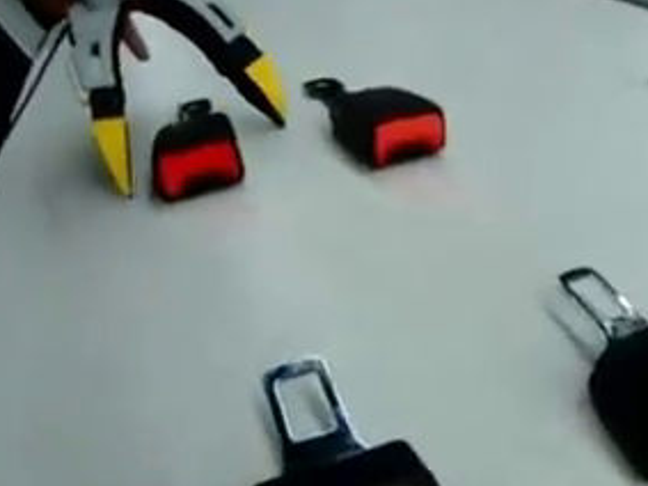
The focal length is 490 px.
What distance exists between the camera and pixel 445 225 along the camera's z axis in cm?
22.7

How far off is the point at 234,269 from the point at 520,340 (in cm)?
12.5

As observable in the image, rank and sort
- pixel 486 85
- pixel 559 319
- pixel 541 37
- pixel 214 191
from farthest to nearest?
pixel 541 37 > pixel 486 85 > pixel 214 191 > pixel 559 319

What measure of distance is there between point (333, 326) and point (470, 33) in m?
0.477

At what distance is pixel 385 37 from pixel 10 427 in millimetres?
510

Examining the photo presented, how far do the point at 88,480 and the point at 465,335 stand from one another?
5.72 inches

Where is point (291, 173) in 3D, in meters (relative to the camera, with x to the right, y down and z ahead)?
(-0.018, -0.040, 0.277)

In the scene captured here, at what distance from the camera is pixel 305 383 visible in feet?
0.529

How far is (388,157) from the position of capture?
0.265 m

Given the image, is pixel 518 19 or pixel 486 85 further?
pixel 518 19

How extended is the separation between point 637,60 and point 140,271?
0.571 metres

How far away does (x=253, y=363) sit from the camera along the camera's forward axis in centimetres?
17.0

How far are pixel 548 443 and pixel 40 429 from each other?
7.17 inches

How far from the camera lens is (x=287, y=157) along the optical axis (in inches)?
11.54

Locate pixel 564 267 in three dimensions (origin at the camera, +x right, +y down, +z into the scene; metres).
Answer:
(0.107, 0.009, 0.197)

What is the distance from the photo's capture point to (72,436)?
0.149 metres

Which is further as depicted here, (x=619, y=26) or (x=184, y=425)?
(x=619, y=26)

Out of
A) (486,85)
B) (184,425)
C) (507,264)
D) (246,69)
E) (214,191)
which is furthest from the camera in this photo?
(486,85)

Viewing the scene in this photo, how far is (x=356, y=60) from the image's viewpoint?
0.443 metres

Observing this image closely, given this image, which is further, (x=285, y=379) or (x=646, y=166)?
(x=646, y=166)

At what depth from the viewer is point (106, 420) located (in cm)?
15.4

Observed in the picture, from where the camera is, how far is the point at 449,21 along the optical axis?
0.576 meters

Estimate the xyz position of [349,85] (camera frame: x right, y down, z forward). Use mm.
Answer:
(20, -131, 387)
